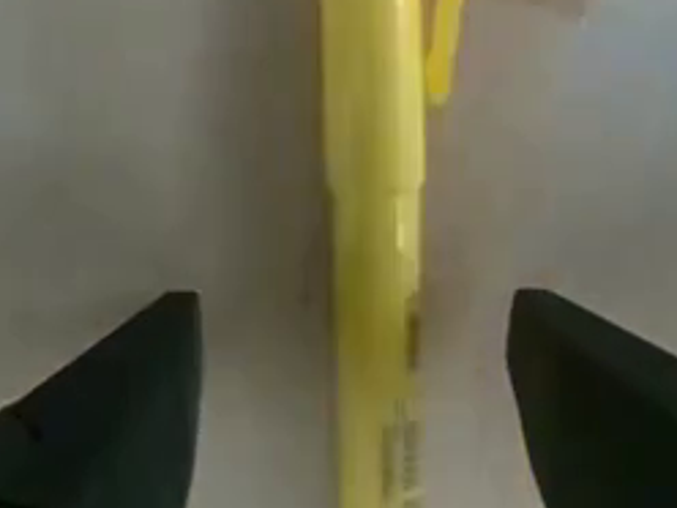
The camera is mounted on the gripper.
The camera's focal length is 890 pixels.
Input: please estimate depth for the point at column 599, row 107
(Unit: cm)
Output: It's 11.7 centimeters away.
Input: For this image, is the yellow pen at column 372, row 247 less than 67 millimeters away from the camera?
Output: No.
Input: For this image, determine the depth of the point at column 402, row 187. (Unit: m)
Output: Looks like 0.104 meters.
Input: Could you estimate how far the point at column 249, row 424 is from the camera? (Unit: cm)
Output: The camera is 11.9 centimeters from the point at column 249, row 424.
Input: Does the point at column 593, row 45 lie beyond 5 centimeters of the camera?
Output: Yes.
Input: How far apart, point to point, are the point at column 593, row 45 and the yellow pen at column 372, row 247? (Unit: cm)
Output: I get 4.0 centimeters.
